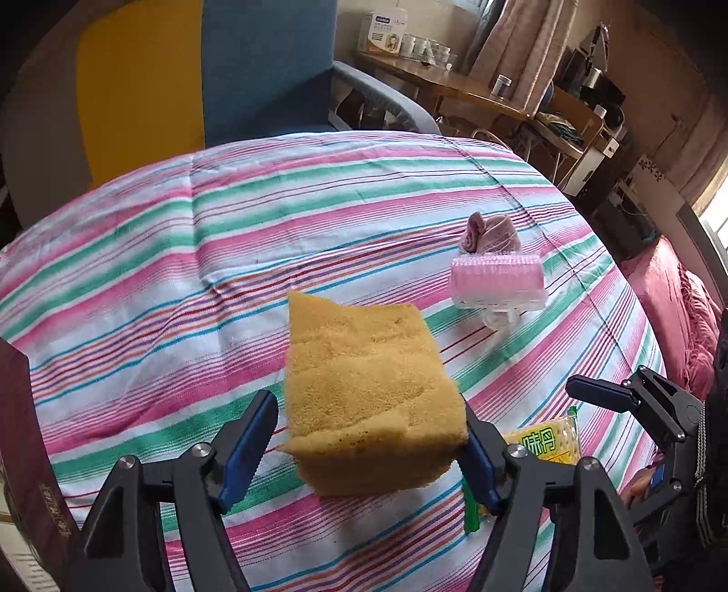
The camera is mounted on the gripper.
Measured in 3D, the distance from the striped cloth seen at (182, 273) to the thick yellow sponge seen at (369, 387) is 15.4 centimetres.
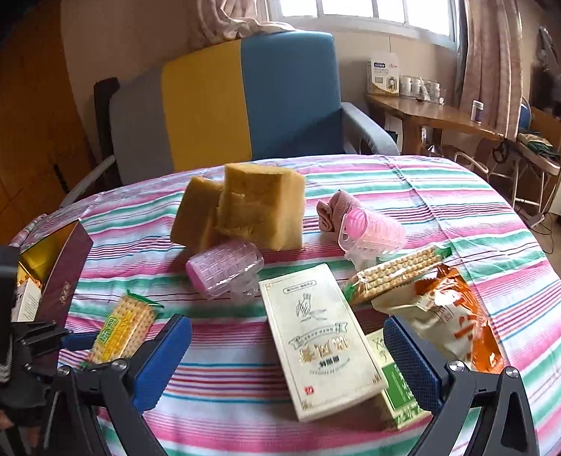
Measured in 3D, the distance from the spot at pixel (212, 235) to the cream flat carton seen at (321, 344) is 13.9 centimetres.
